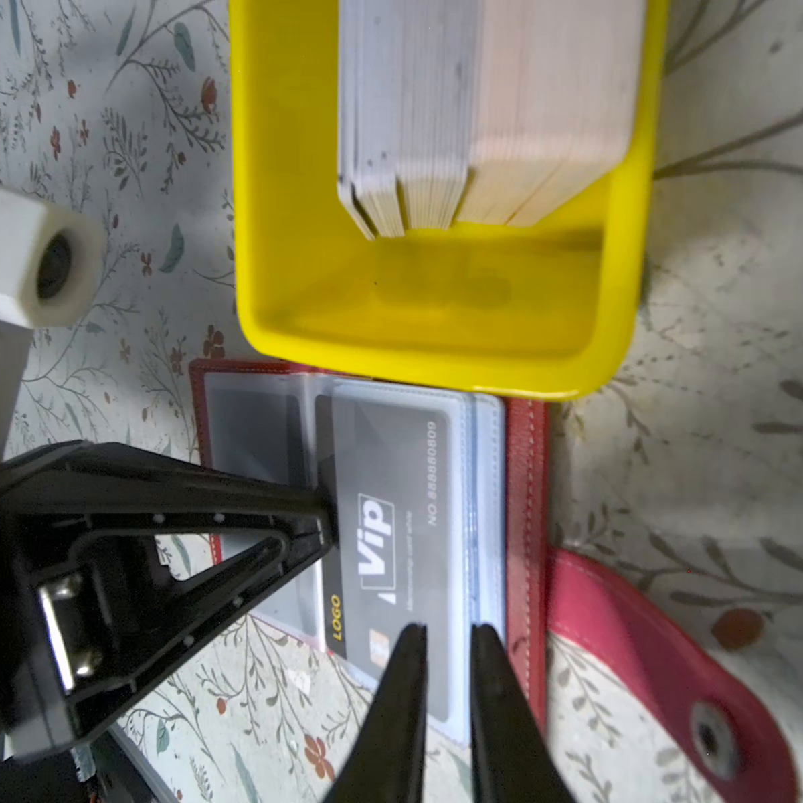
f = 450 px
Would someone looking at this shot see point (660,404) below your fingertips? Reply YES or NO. NO
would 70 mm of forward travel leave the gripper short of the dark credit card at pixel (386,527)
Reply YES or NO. NO
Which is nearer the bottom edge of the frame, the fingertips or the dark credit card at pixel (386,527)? the fingertips
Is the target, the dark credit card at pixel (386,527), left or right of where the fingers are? left
